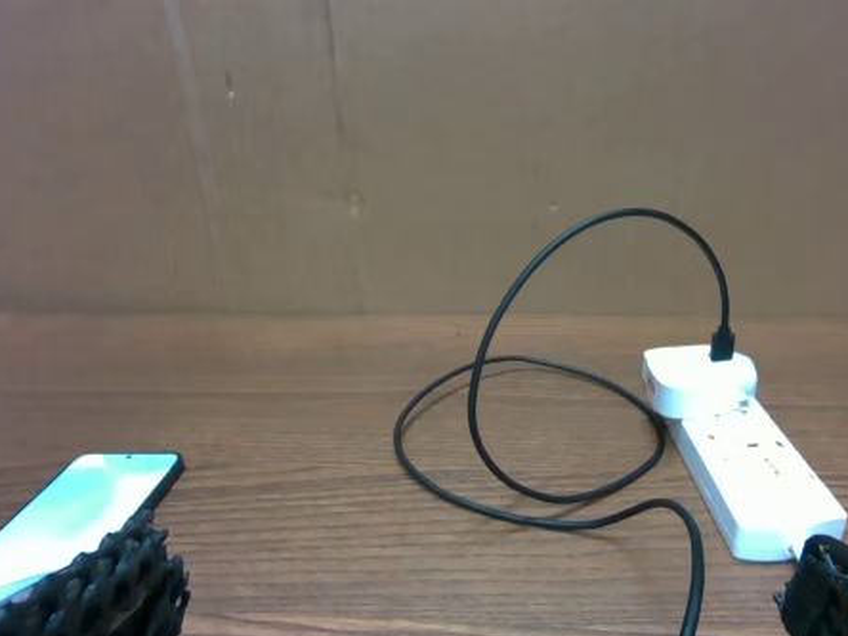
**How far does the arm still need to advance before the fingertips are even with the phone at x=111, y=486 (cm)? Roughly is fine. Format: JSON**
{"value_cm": 24}

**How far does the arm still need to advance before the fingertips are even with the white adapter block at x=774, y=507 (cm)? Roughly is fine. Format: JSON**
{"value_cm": 19}

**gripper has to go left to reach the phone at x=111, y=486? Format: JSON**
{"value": true}

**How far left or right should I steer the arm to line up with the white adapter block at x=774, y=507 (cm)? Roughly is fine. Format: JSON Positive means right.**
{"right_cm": 15}

